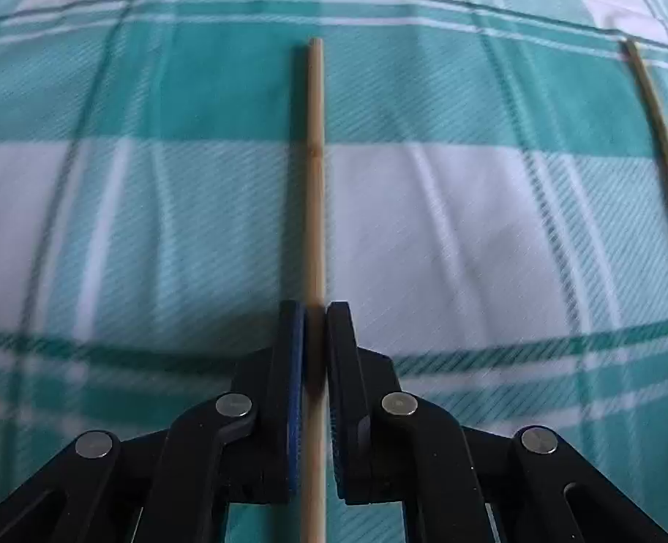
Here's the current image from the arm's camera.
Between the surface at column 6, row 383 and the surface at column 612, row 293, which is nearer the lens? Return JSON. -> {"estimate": "surface at column 6, row 383"}
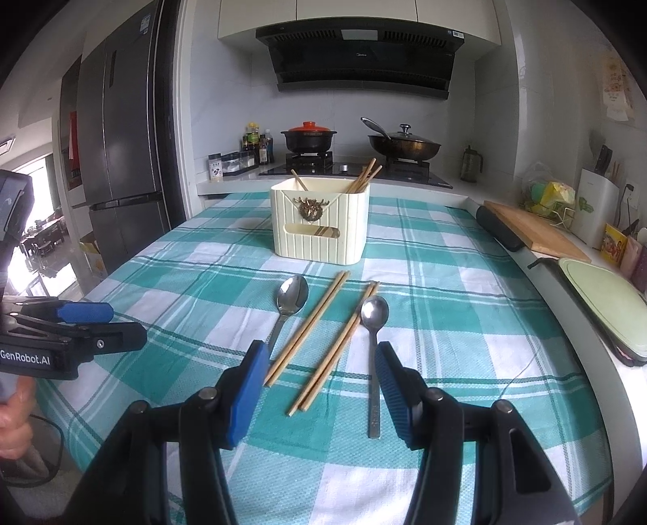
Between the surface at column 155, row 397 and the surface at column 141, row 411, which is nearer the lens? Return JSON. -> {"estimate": "surface at column 141, row 411"}
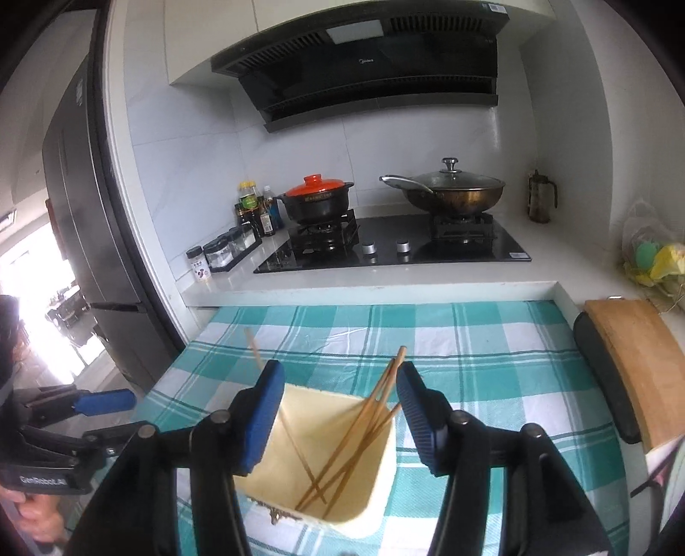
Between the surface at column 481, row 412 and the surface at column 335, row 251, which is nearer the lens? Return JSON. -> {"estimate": "surface at column 481, row 412"}
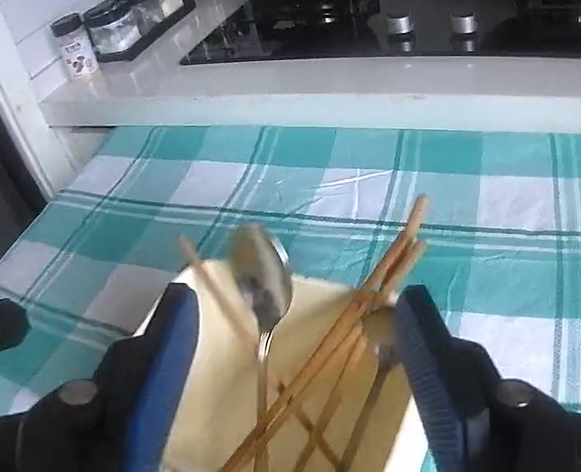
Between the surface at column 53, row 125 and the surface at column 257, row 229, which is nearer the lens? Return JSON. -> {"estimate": "surface at column 257, row 229"}
